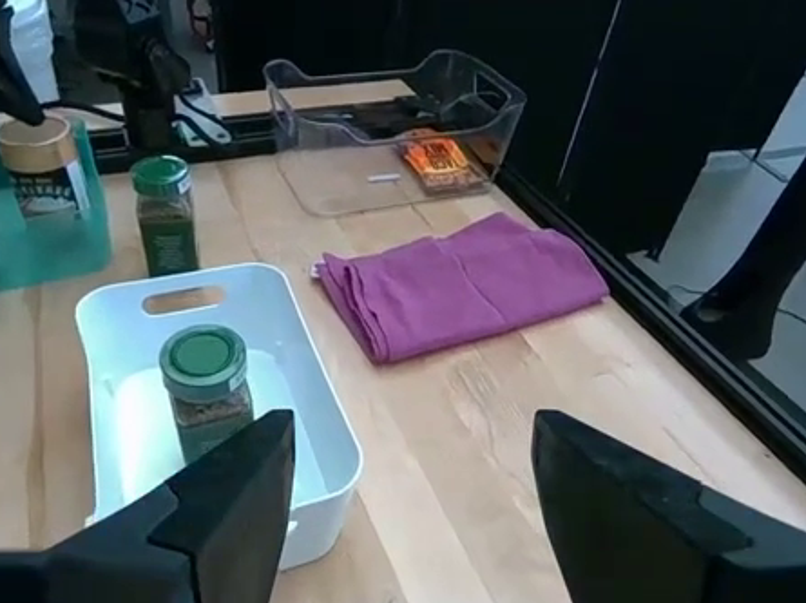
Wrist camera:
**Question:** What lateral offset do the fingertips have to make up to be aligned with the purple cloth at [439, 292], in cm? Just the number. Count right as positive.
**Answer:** 6.1

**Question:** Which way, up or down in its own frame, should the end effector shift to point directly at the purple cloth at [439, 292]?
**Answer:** down

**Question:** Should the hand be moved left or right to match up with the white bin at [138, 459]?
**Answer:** left

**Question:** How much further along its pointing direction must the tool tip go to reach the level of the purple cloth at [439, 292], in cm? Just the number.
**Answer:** 39.7

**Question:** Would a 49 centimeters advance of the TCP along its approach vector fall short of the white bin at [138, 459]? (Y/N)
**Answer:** N

